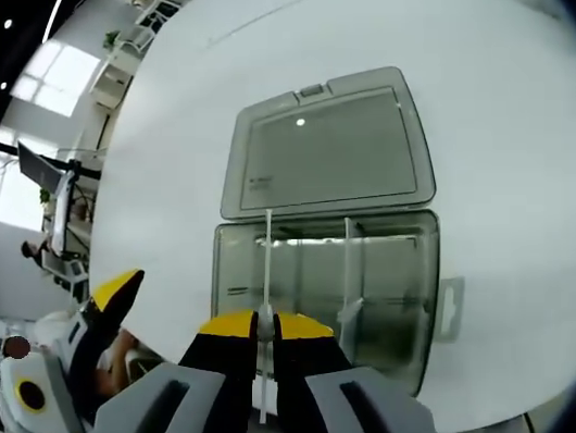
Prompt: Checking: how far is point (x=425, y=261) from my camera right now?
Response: 14.5 cm

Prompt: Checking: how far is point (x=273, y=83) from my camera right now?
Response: 24.5 cm

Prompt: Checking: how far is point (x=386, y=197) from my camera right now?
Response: 13.8 cm

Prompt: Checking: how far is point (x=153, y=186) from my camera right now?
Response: 33.6 cm

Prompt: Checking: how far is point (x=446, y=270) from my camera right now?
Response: 13.6 cm

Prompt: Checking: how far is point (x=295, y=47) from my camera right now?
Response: 24.0 cm

